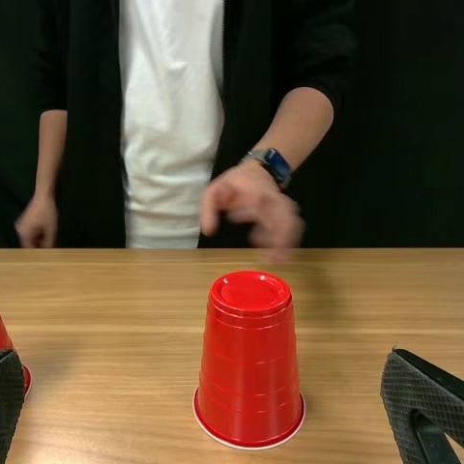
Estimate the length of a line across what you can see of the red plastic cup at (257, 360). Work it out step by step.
True size ≈ 7.2 cm
Opposite edges: (202, 360), (296, 360)
Size in the image = 296 − 202 = 94 px
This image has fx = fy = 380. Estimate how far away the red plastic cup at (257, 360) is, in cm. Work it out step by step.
Depth = focal length × true size ÷ size in the image = 380 × 7.2 ÷ 94 = 29.1 cm
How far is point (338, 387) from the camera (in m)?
0.343
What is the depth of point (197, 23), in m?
0.548
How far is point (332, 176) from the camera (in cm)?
79.7
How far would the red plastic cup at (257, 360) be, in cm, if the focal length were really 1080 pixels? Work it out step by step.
Depth = focal length × true size ÷ size in the image = 1080 × 7.2 ÷ 94 = 82.7 cm
